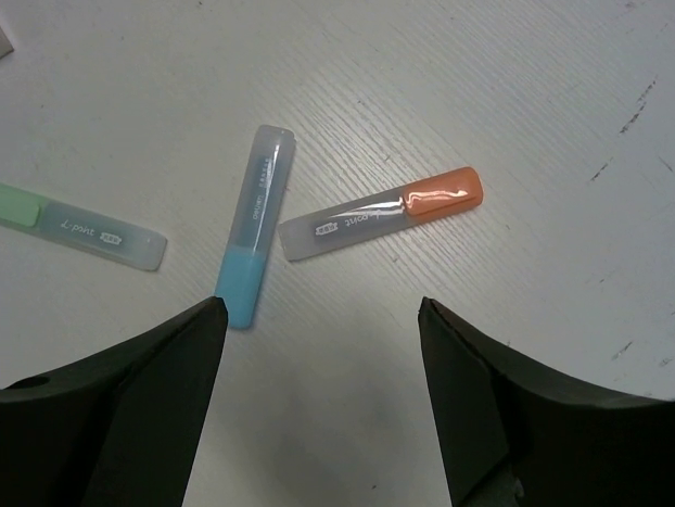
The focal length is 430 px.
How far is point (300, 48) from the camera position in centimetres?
26.1

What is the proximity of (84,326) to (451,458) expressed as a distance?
0.794 ft

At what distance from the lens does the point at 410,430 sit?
0.248 meters

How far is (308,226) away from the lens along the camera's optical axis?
0.254m

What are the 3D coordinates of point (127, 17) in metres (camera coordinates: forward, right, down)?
(0.269, -0.133, -0.149)

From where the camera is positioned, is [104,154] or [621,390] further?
[104,154]

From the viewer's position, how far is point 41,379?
7.8 centimetres

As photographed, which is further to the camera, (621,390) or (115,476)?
(621,390)

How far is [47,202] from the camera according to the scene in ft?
0.859

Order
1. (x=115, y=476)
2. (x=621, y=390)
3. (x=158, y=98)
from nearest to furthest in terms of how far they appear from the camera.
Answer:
(x=115, y=476)
(x=621, y=390)
(x=158, y=98)

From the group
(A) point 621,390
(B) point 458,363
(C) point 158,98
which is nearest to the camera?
(B) point 458,363

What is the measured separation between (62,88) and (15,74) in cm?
3.2

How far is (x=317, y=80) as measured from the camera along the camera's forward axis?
260mm

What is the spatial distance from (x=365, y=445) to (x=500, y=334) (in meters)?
0.103

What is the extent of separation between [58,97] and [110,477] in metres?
0.275

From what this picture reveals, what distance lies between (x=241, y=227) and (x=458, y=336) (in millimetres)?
169

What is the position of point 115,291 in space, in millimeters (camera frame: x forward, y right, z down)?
(262, -137, 24)

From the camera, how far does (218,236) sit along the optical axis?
260 millimetres

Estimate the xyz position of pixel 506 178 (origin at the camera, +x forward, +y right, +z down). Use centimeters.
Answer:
(25.1, 10.0, -4.4)

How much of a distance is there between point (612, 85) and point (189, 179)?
10.23 inches

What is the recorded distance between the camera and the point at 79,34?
27.1 cm

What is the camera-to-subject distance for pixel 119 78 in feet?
0.878

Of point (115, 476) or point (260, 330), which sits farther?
point (260, 330)
